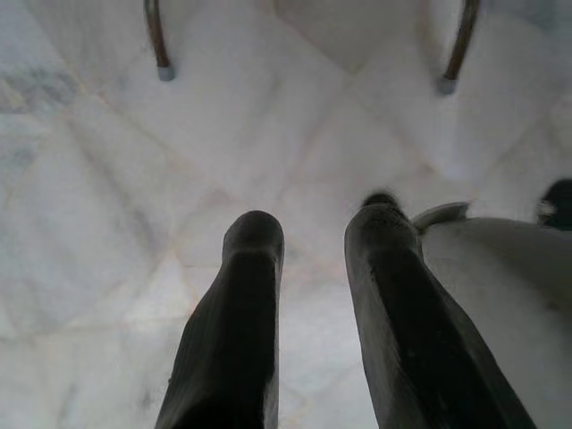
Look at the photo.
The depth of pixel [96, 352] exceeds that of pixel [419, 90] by 0.125 m.
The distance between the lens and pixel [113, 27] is 0.562 m.
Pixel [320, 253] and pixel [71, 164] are 0.442 m apart.
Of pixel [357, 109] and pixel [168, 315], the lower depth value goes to pixel [357, 109].
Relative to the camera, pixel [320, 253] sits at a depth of 0.578 m.
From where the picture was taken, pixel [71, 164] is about 0.608 m away.
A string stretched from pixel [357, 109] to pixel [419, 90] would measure 0.093 m.
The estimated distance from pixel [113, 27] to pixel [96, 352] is 0.554 m.
